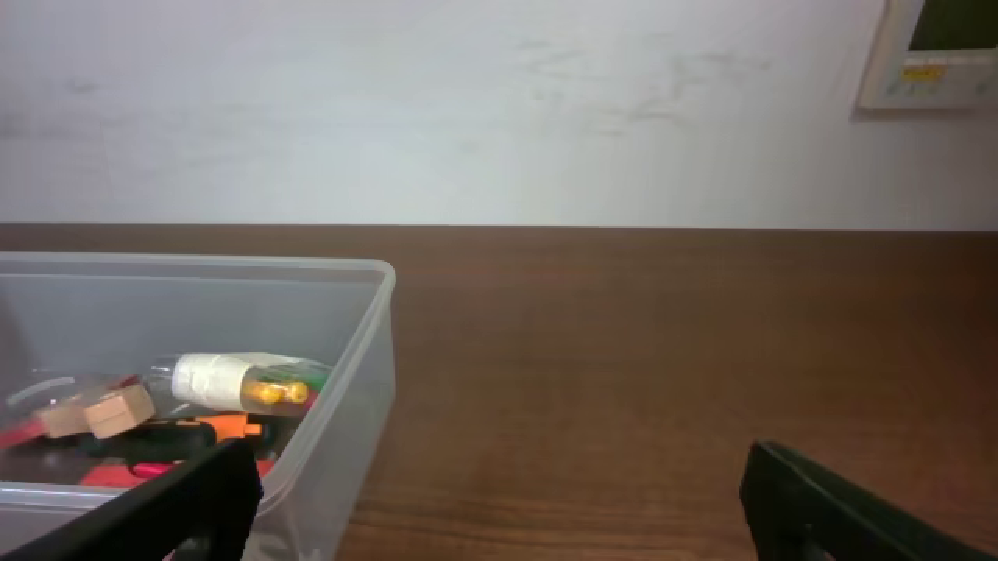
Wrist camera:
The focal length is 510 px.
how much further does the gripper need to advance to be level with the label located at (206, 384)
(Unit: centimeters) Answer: 17.1
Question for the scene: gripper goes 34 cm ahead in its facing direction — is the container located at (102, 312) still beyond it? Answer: Nope
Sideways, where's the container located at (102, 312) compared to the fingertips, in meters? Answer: left by 0.286
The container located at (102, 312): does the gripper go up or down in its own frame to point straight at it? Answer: down
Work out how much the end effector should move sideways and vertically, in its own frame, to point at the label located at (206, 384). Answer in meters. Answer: left by 0.171, down by 0.109
